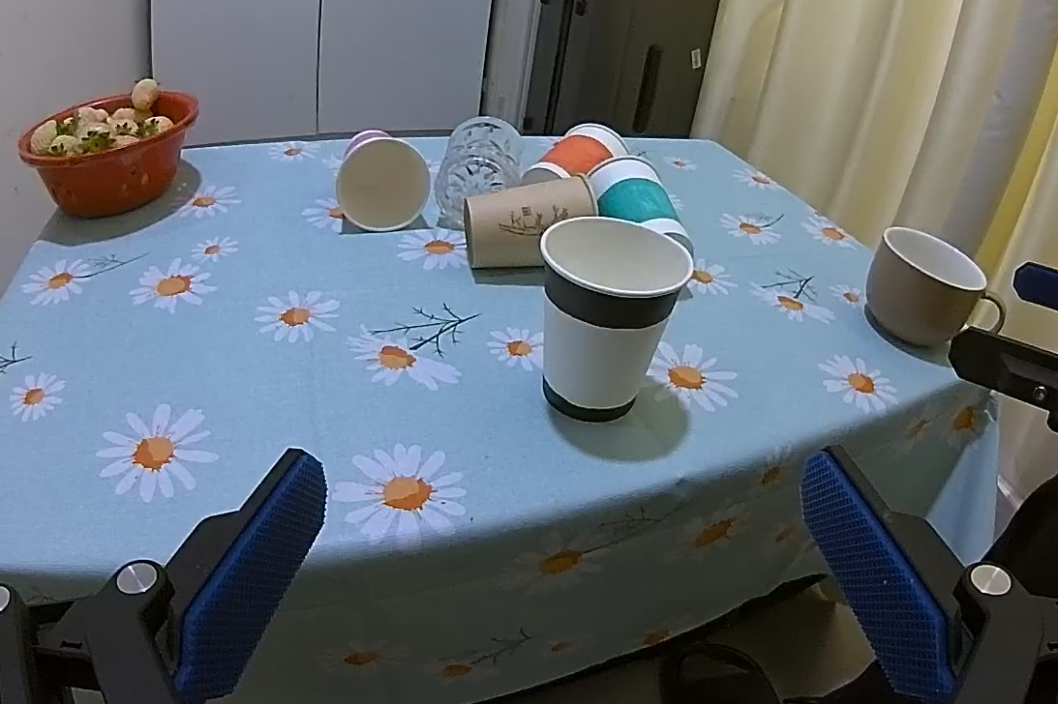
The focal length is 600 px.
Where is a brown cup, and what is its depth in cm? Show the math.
Location: (502, 223)
Opposite edges: (466, 238), (595, 212)
Size in pixels = √((595 − 466)² + (238 − 212)²) = 132 px
Actual size ≈ 9.0 cm
Distance = focal length × actual size ÷ size in pixels = 600 × 9.0 ÷ 132 = 40.9 cm
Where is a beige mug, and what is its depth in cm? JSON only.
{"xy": [927, 284], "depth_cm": 39.4}
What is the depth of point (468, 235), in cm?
41.7
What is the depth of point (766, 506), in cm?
34.8
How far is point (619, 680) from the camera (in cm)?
55.5
